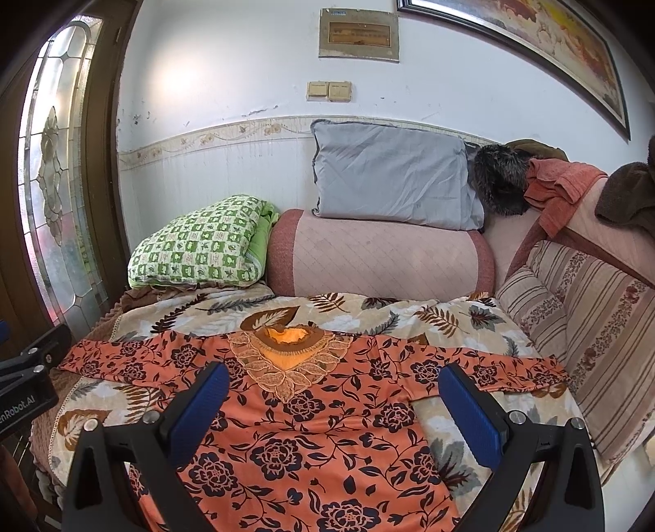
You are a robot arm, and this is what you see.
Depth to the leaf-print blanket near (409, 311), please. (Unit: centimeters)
69.0 centimetres.
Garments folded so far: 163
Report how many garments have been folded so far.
So far, 163 garments have been folded.
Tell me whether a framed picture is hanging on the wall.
Yes, at the upper right.
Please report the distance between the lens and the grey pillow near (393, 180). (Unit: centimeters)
79.3 centimetres.
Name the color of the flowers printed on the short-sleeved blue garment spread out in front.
The garment is orange and long-sleeved; its flowers are black.
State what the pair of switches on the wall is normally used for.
Turning lights or other electrics on and off.
